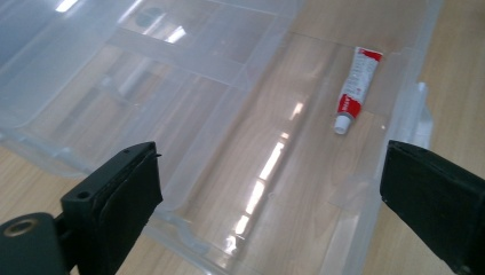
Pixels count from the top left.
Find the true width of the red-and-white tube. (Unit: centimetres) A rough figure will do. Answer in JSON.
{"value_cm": 3}
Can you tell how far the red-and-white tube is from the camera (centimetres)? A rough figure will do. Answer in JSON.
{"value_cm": 31}
